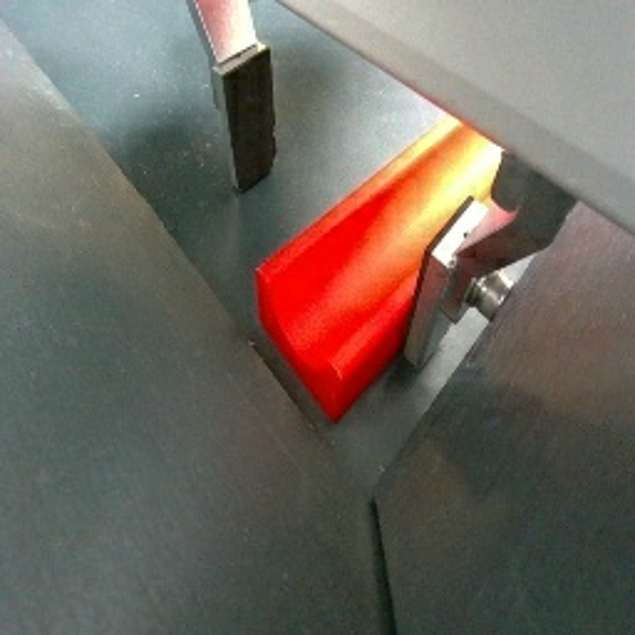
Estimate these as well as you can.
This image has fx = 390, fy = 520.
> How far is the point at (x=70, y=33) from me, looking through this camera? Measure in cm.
About 22 centimeters.
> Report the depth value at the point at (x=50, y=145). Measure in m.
Close to 0.13 meters.
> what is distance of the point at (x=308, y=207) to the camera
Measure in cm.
17 centimeters.
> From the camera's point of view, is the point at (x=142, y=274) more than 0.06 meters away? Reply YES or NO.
YES.
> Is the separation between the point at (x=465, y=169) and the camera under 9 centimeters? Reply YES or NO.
NO.
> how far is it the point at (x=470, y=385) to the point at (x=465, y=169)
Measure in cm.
7 centimeters
